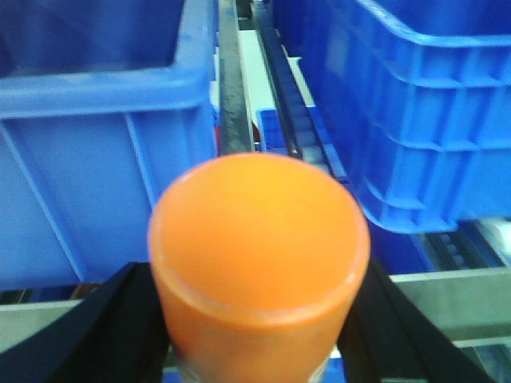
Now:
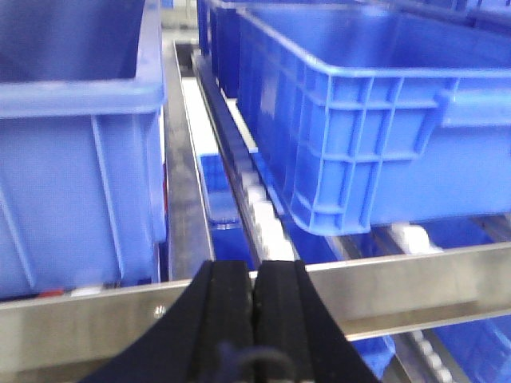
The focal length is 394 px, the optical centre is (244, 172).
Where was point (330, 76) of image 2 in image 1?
[420, 45]
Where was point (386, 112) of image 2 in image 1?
[489, 91]
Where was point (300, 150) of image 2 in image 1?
[373, 130]
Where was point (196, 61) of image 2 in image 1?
[256, 9]
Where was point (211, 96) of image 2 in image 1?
[272, 54]
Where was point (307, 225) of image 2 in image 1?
[378, 219]
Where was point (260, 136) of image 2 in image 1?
[324, 105]
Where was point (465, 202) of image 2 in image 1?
out of view
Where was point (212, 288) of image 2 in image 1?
on the gripper
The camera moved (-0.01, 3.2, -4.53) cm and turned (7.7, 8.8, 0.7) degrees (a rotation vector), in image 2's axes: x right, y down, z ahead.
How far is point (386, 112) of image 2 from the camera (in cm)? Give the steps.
Match in image 1: (489, 91)
Lens distortion: small
With the camera's turn undone = (489, 91) rotated by (-7.7, -8.8, -0.7) degrees = (408, 147)
Disparity in y = 147 − 112 = 35 px
Pixels from centre = 147 − 172 = -25 px
Depth = (focal length × move down − pixels from centre × move ahead) / disparity = (394 × 3.2 − (-25) × (-4.53)) / 35 = (1260.8 − 113.25) / 35 = 1147.55 / 35 = 32.8 cm
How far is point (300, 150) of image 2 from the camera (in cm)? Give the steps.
Match in image 1: (373, 130)
Lens distortion: small
With the camera's turn undone = (373, 130) rotated by (-7.7, -8.8, -0.7) degrees = (308, 183)
Disparity in y = 183 − 150 = 33 px
Pixels from centre = 183 − 172 = 11 px
Depth = (focal length × move down − pixels from centre × move ahead) / disparity = (394 × 3.2 − 11 × (-4.53)) / 33 = (1260.8 − (-49.83)) / 33 = 1310.63 / 33 = 39.7 cm
